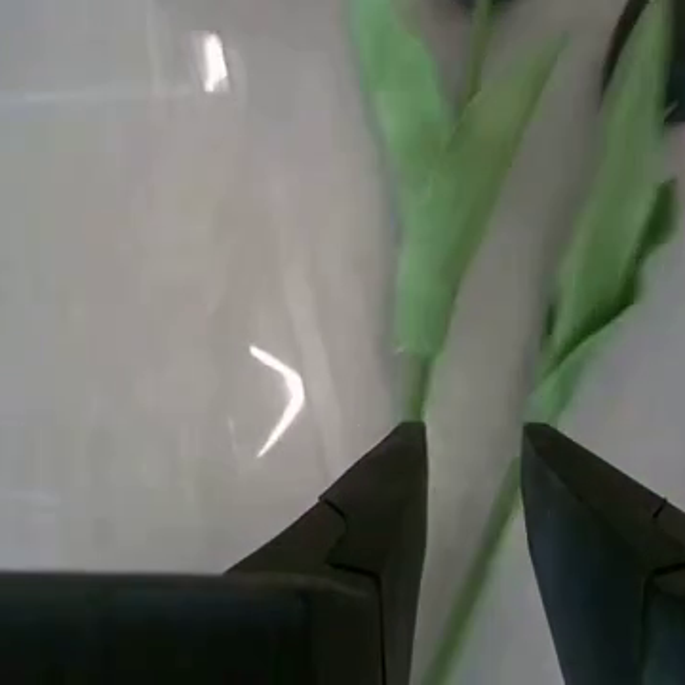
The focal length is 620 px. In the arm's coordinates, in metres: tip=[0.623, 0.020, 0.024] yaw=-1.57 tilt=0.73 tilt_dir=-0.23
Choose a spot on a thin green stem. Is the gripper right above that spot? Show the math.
Thin green stem: pixel (469, 590)
Spot straight below the gripper: (444, 479)
Gap right in the picture ≈ 0.006 m
Gap up in the picture ≈ -0.023 m
Picture right, in the arm's axes = (cos(yaw), sin(yaw)) = (cos(-1.57), sin(-1.57)) = (0.001, -1.000)
Picture up, in the arm's axes = (-sin(yaw), cos(yaw)) = (1.000, 0.001)
Move = gap right * picture right + gap up * picture up = 0.006 * (0.001, -1.000) + (-0.023) * (1.000, 0.001) = (-0.023, -0.006) m
Target = tip + move = (0.623, 0.020) + (-0.023, -0.006) = (0.600, 0.014) m
Length of the move = sqrt((-0.023)^2 + (-0.006)^2) = 0.024 m
Lined up (within 0.02 m)? 0.024 >= 0.02, so no
